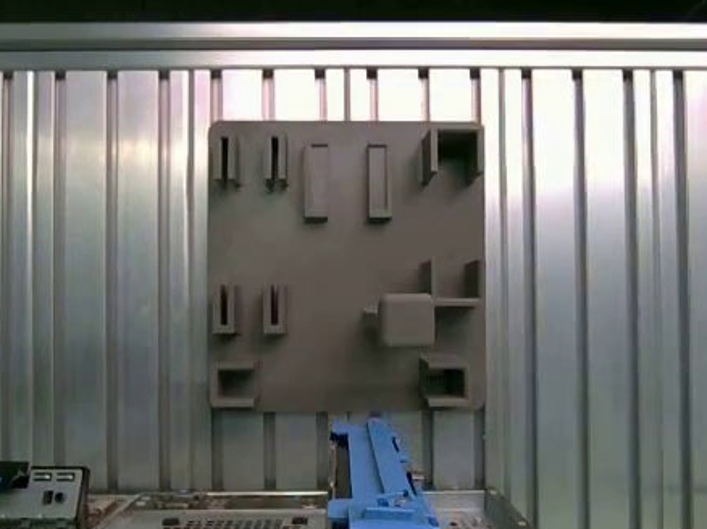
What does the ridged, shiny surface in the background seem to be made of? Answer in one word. Metal
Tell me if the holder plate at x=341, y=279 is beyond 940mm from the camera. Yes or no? No
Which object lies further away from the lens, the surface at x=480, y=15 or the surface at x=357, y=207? The surface at x=480, y=15
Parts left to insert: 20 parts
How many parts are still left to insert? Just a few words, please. 20 parts left
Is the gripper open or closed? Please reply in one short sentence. I can't tell, because no gripper fingers are clearly visible in the photo.
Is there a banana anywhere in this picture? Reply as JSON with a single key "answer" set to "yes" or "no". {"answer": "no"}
